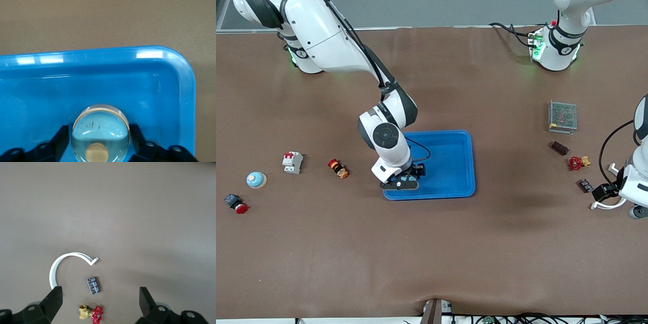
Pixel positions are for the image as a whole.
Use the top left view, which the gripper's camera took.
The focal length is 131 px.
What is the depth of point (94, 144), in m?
0.110
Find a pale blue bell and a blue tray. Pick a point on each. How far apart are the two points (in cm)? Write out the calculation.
Pale blue bell: at (100, 135), depth ≈ 11.6 cm
Blue tray: at (169, 84), depth ≈ 12.6 cm
Gap across the image ≈ 8.0 cm
Depth gap = 12.6 - 11.6 = 1.0 cm
Distance = √(gap across the image² + depth gap²) = √(8.0² + 1.0²) = 8.1 cm
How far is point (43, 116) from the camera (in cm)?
15.6
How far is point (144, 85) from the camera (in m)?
0.144
